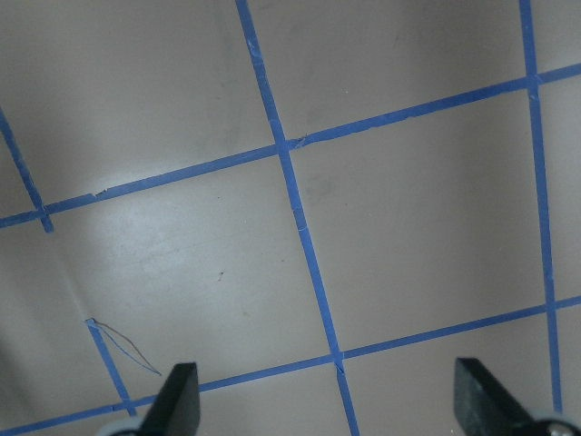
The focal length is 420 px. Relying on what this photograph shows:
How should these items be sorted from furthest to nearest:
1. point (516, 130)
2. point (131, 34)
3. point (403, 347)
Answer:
point (403, 347) → point (516, 130) → point (131, 34)

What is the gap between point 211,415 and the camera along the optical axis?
495 mm

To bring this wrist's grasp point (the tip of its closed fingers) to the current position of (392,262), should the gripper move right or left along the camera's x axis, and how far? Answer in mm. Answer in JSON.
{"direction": "right", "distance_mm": 92}

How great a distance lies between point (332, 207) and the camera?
0.421m

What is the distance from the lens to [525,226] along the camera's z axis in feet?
1.413

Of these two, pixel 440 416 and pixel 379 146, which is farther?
pixel 440 416

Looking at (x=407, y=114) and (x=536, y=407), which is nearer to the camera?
(x=407, y=114)

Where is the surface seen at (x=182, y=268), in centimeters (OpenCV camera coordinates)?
(-11.4, 5.2, 43.8)

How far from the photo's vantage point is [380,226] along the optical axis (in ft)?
1.404

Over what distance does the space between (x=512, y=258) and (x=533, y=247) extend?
2.4 centimetres

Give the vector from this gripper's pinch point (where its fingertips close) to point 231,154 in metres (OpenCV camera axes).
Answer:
(-0.070, -0.118, 0.243)

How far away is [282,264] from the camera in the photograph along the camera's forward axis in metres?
0.438

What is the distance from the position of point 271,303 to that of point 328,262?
75 mm

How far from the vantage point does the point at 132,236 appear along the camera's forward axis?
426 millimetres

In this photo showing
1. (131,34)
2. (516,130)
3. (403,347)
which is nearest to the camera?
(131,34)

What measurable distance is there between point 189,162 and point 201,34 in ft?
0.377

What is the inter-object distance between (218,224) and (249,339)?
135mm

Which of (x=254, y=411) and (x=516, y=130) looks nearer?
(x=516, y=130)

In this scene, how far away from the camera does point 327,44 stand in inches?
14.76

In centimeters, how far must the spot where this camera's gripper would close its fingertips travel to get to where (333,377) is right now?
34.6

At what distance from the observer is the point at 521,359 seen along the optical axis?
0.479m

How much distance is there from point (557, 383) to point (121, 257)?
512 mm

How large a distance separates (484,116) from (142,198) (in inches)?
13.27

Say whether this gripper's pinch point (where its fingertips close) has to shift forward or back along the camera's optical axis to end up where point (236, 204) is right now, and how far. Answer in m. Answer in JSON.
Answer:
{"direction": "forward", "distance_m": 0.258}

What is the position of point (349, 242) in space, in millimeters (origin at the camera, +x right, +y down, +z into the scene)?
(59, 26, 432)

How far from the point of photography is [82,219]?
1.378 feet

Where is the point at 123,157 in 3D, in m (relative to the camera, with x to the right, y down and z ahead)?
(-0.161, -0.058, 0.402)
